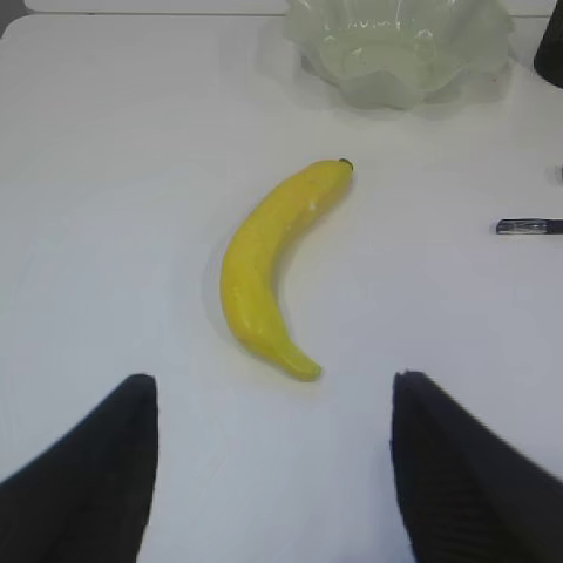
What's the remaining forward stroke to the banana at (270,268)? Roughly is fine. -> Roughly 0.27 metres
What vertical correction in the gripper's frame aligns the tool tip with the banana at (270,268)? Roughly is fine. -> 0.07 metres down
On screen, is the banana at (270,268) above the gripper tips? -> Yes
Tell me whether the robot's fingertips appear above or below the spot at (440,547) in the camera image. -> Above
